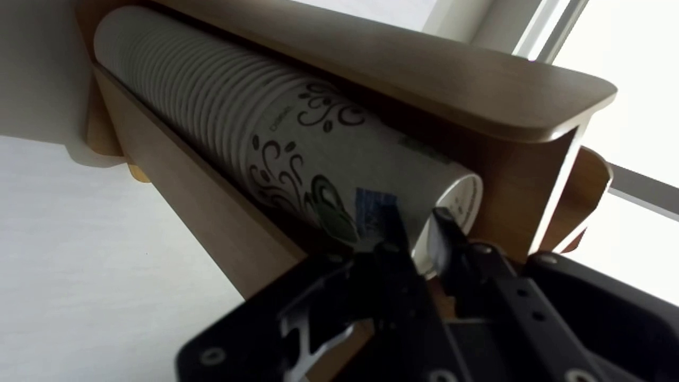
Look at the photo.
Q: What's the camera's distance to pixel [61, 56]? [centimeters] A rough figure will do. Number only.
A: 41
Q: what is distance of pixel [55, 253] to the camera
[centimeters] A rough figure will do. Number only.
A: 49
Q: From this vantage point, how far off is the top cup seen at [382, 159]? [centimeters] A rough figure will do. Number only.
A: 18
Q: Can you tell how far pixel [52, 336] is from the camera? [centimeters] A rough figure will do. Number only.
A: 54
Q: Which one is more in the foreground, pixel [558, 260] or pixel [98, 26]?
A: pixel [558, 260]
